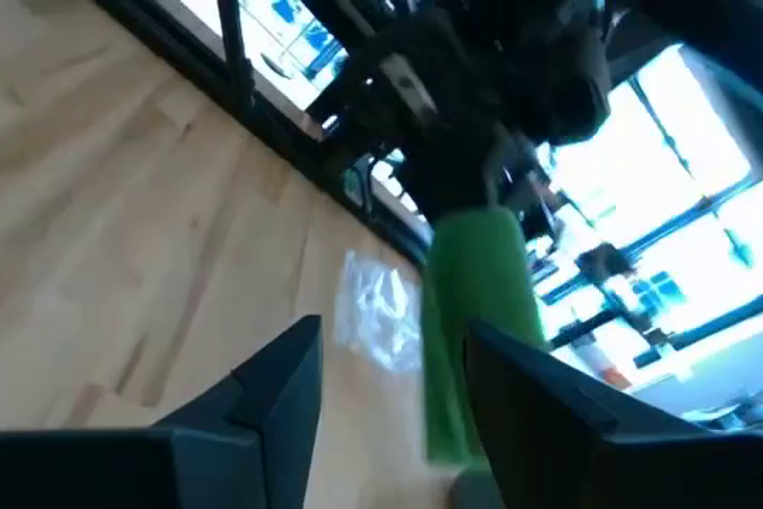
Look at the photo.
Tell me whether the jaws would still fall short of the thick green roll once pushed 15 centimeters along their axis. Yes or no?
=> no
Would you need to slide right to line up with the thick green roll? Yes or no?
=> yes
